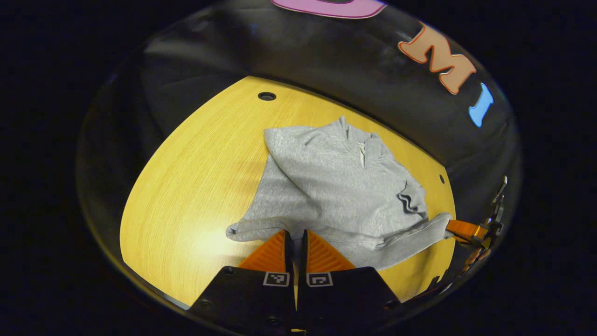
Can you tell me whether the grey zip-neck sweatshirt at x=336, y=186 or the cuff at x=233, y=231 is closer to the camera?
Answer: the cuff
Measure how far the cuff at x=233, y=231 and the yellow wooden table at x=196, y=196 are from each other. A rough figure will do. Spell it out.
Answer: nine centimetres
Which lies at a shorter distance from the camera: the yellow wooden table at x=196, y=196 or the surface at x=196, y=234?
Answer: the surface at x=196, y=234
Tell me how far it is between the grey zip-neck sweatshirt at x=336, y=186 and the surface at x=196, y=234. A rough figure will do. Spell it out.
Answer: twenty-five centimetres
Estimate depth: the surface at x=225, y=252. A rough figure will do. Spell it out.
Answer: seventeen centimetres
